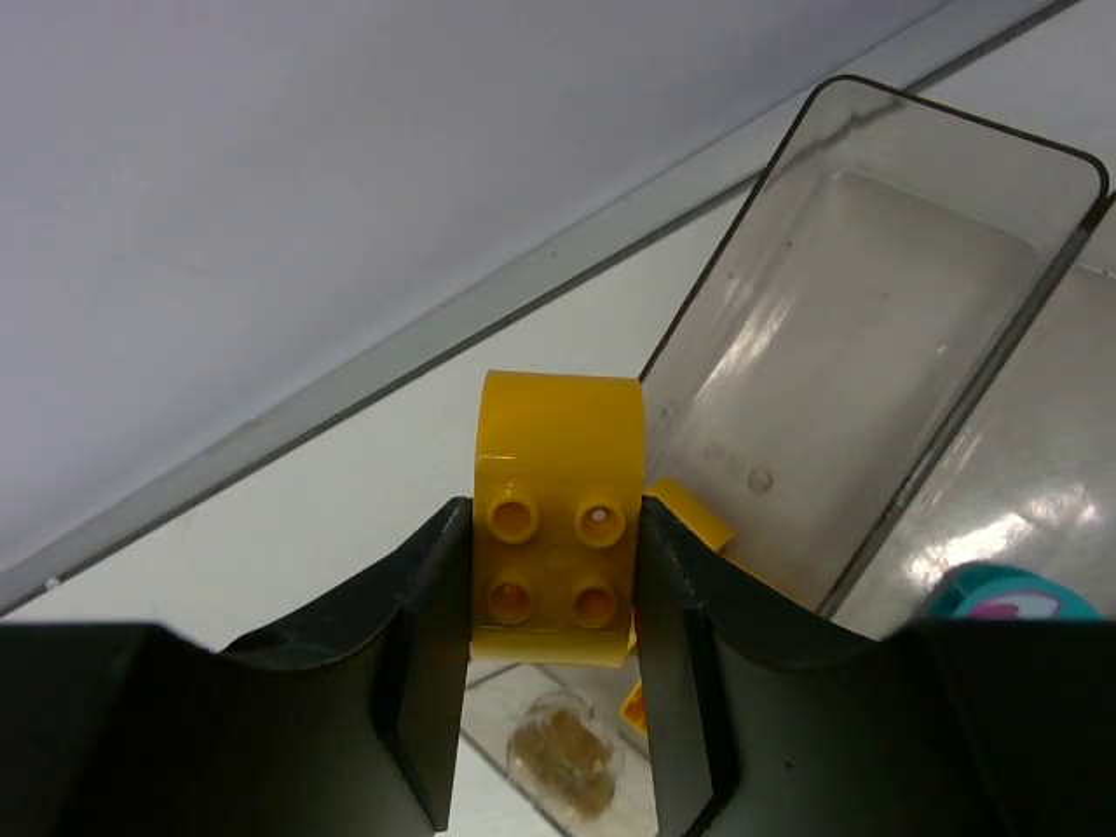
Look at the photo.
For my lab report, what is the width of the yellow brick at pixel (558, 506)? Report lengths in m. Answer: Looks like 0.031 m.
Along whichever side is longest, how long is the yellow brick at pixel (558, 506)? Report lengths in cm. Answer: around 5.7 cm
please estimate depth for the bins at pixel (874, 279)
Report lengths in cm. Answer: It's 23.9 cm away.
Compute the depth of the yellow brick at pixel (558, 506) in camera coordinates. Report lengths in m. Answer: 0.128 m or so.
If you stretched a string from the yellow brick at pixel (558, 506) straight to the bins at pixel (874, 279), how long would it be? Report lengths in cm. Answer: Estimated: 17.0 cm.
